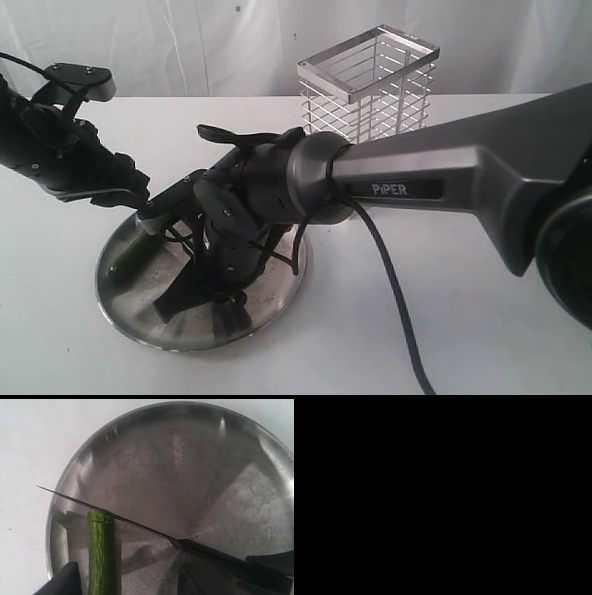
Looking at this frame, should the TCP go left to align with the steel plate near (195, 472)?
no

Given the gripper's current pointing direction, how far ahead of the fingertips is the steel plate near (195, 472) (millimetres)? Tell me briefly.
Close to 159 millimeters.

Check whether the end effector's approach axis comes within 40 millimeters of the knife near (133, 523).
yes

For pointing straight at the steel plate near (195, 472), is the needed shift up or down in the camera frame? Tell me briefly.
Up, toward the steel plate near (195, 472).

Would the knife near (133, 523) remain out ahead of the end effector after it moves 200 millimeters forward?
no

